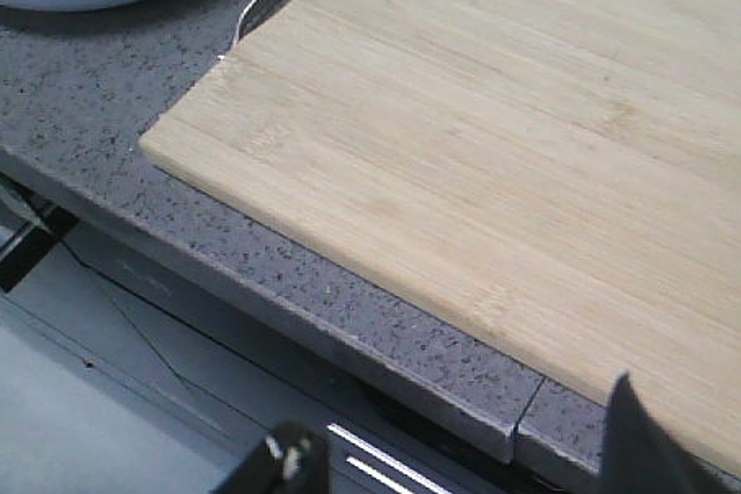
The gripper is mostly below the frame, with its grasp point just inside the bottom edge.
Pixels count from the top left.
whats the distance gripper tips -> the wooden cutting board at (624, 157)
(1) 56.6cm
(2) 26.1cm
(2) 26.1cm
